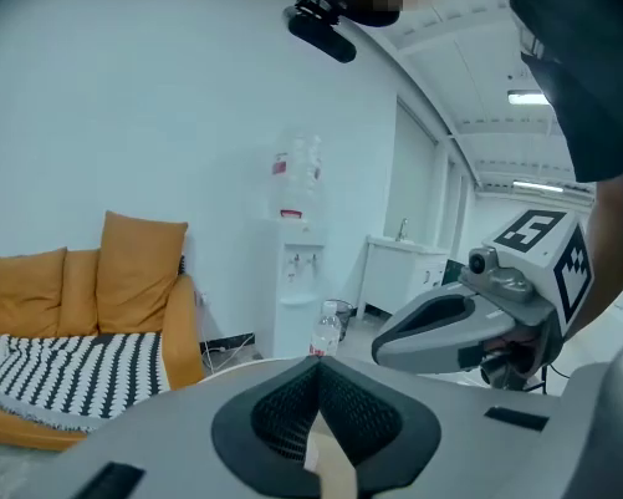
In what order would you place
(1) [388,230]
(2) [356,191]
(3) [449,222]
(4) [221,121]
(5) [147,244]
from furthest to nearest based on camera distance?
(3) [449,222], (1) [388,230], (2) [356,191], (4) [221,121], (5) [147,244]

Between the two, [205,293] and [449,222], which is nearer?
[205,293]

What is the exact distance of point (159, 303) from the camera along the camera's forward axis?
2.221 feet

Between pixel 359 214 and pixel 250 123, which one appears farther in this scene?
pixel 359 214

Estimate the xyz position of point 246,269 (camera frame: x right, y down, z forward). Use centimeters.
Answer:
(-41.6, 12.3, 116.8)

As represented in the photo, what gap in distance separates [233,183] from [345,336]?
1.479 m

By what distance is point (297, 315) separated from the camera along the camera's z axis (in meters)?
1.061

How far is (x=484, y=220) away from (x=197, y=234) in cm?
714.8

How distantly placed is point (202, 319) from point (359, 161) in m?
1.755

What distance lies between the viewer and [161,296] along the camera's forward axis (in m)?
0.687

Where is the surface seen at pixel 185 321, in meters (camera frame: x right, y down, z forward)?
(-0.389, 0.213, 0.492)

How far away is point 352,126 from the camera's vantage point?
1.493m

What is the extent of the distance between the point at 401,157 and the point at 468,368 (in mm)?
2726

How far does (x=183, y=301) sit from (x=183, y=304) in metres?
0.021

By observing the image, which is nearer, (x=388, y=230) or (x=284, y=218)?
(x=284, y=218)

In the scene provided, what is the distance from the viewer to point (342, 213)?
5.152ft

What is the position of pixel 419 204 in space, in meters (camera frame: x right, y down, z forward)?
(1.710, -0.744, 2.737)

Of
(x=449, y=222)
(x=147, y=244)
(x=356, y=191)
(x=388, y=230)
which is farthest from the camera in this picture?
(x=449, y=222)

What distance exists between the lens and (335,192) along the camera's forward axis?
1.491 meters

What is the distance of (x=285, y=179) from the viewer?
0.974 m

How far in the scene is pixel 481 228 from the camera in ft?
15.412

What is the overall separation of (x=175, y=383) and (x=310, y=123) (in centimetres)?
159.2

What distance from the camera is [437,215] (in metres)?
2.968
